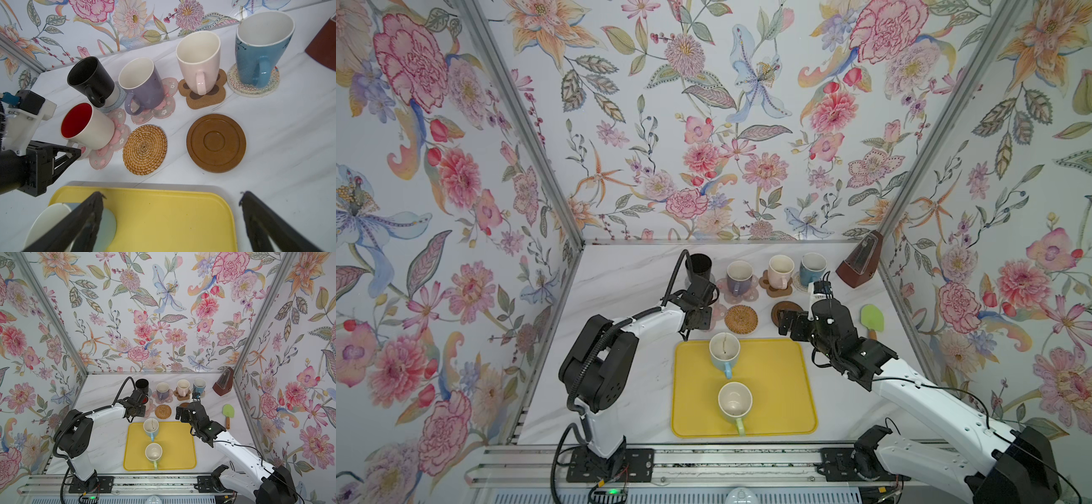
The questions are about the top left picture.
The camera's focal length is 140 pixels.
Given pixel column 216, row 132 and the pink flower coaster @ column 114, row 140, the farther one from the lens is the pink flower coaster @ column 114, row 140.
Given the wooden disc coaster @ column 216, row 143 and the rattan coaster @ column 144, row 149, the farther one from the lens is the rattan coaster.
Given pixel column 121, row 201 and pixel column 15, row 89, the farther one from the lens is pixel column 15, row 89.
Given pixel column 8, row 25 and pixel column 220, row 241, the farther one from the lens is pixel column 8, row 25.
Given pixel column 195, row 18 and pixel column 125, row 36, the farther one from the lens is pixel column 125, row 36.
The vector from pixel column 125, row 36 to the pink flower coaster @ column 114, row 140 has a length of 37.7 centimetres.
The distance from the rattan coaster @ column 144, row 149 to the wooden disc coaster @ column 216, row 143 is 15.3 centimetres.
